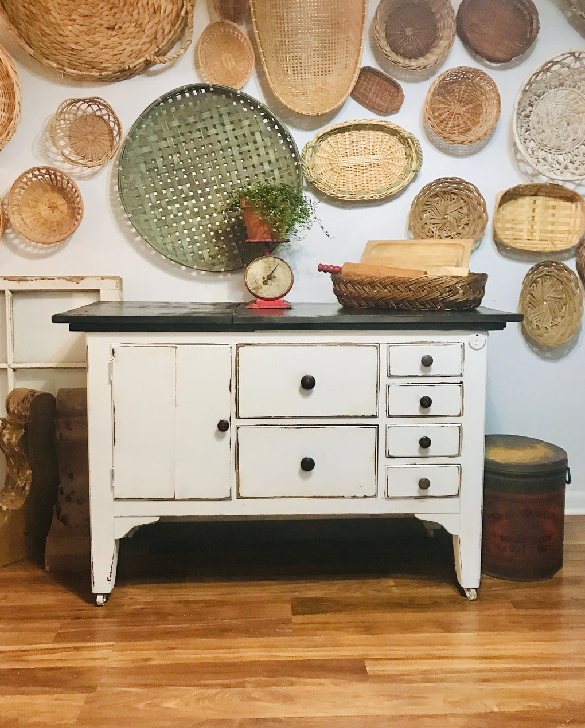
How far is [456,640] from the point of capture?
1.83 metres

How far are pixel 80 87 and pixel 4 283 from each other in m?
0.80

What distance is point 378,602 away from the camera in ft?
6.71

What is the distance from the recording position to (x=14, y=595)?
6.78ft

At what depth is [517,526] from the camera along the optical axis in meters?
2.15

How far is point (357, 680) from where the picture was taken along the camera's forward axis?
5.38ft

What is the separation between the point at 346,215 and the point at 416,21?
2.52 feet

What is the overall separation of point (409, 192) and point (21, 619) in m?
2.02

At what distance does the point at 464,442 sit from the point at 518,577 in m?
0.54

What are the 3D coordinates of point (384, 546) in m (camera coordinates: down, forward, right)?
(0.70, 2.47, 0.35)

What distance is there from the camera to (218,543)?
249 cm

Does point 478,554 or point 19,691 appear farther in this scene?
point 478,554

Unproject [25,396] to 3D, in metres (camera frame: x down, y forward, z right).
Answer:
(0.12, 2.32, -0.96)

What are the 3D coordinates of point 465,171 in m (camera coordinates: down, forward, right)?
(-0.76, 2.56, 0.69)

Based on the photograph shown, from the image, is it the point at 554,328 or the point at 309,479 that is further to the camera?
the point at 554,328

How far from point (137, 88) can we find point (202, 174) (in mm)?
404

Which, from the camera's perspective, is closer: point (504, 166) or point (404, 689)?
point (404, 689)

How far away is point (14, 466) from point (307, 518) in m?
1.12

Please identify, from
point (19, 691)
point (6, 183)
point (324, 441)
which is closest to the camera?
point (19, 691)

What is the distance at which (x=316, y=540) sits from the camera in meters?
2.54

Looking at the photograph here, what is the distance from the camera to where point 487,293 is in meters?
2.63

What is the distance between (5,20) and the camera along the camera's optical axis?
233 centimetres

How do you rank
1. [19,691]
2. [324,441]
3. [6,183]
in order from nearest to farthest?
[19,691]
[324,441]
[6,183]
